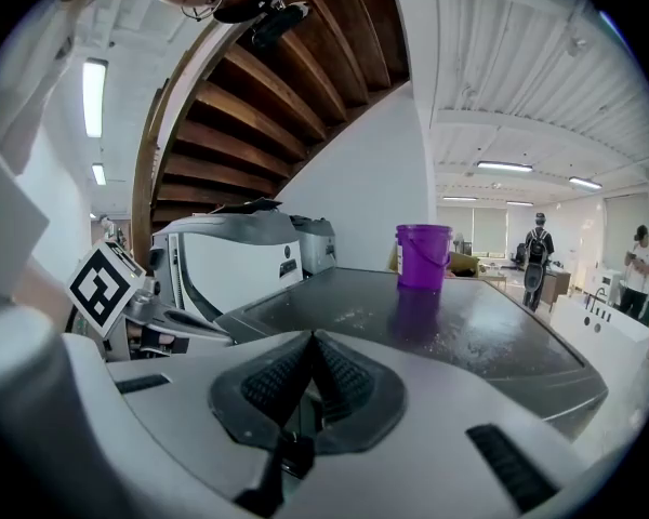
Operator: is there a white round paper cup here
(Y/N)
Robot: N
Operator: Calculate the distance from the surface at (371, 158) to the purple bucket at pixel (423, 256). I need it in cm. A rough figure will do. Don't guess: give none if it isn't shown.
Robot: 134 cm
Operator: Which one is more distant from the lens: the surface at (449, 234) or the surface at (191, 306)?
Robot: the surface at (191, 306)
